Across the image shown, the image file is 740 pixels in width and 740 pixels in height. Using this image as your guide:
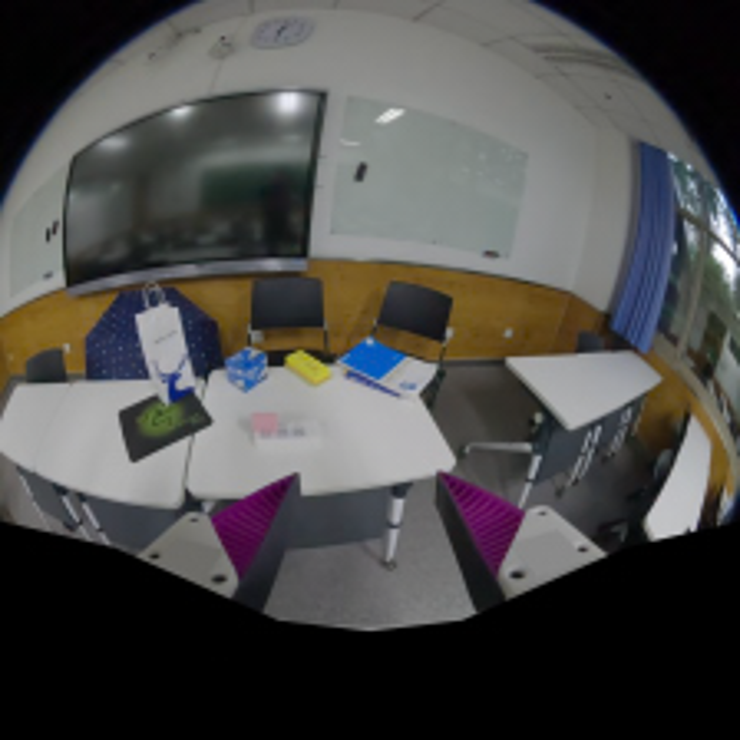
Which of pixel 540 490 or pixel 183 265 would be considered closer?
pixel 183 265

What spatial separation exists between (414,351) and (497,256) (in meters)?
1.08

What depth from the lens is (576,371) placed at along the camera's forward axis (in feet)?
4.42

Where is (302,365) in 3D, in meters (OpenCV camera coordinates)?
(-0.230, -0.013, 0.959)

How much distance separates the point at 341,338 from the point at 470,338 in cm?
120.3

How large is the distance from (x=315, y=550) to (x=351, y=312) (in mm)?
1567

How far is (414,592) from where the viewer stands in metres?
1.01

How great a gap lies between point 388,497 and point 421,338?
1.61 metres

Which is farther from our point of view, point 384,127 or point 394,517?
point 384,127

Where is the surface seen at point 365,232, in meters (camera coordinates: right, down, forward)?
(-0.036, -0.893, 1.755)

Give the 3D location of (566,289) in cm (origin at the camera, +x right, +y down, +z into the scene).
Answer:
(216.6, -88.2, 256.1)

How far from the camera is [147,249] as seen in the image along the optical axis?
4.065 feet

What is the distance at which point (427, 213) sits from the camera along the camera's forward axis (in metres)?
1.76

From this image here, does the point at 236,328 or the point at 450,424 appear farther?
the point at 450,424

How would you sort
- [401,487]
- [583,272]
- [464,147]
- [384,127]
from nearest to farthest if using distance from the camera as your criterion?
[401,487], [384,127], [464,147], [583,272]

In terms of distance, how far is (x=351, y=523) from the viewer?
0.92 meters

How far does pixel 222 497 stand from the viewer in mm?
559

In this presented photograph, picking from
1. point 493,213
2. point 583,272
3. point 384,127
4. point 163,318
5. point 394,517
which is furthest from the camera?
point 583,272

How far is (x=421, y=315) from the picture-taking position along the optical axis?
1.76m

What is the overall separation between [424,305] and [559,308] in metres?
2.02

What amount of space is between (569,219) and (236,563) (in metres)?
3.20

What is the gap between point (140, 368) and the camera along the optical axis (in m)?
1.03

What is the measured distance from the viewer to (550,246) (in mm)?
2172
